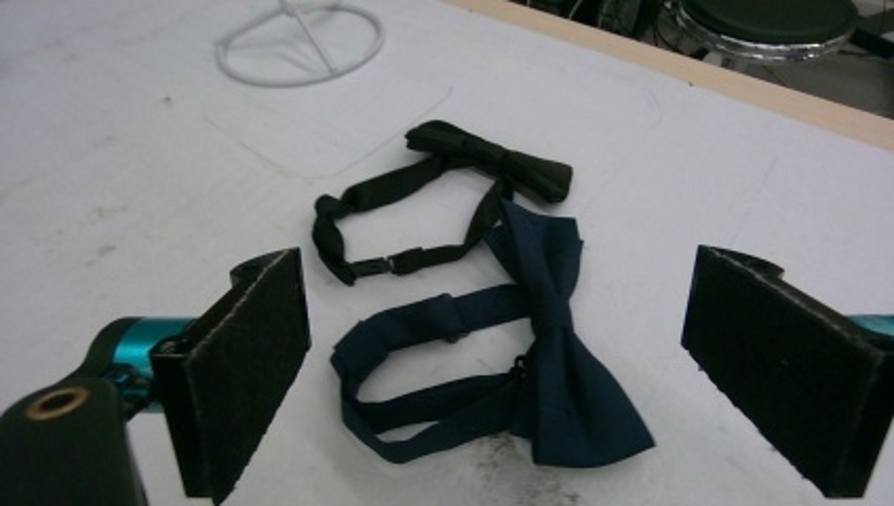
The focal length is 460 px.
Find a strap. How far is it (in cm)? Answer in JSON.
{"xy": [460, 150], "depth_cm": 25.9}
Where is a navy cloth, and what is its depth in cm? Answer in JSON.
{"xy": [557, 401], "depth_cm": 16.7}
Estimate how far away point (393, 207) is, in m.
0.259
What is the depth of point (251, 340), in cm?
7.4
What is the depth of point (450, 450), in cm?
17.7
